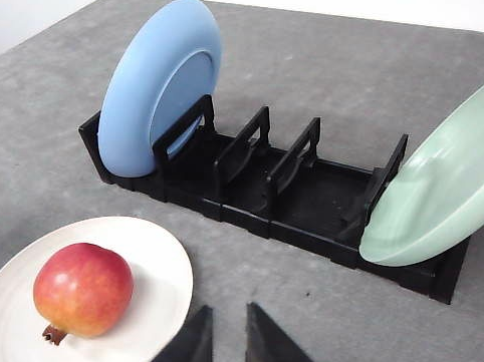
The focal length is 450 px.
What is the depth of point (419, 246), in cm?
30.4
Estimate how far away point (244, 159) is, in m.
0.51
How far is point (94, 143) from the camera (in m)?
0.53
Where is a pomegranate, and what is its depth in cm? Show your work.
Position in the image: (81, 289)
Opposite edges: (33, 301), (133, 280)
Size in the image = sqrt((133 - 33)^2 + (301 - 280)^2) = 102 px
Physical size ≈ 8.2 cm
Distance = focal length * physical size / size in the image = 450 * 8.2 / 102 = 36.2 cm
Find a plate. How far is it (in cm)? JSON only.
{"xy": [151, 263], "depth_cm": 44.5}
